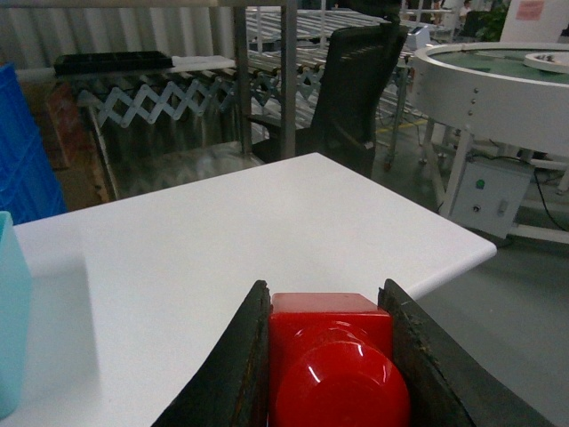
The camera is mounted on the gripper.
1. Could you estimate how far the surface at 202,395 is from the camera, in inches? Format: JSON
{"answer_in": 2.6}
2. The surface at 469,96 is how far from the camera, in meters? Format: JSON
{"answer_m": 1.480}
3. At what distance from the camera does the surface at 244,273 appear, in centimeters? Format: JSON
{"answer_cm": 51.9}
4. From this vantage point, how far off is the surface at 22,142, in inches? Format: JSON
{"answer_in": 30.9}
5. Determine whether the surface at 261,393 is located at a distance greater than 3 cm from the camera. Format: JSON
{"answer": true}
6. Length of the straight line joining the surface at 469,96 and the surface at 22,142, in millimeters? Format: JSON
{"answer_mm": 1549}
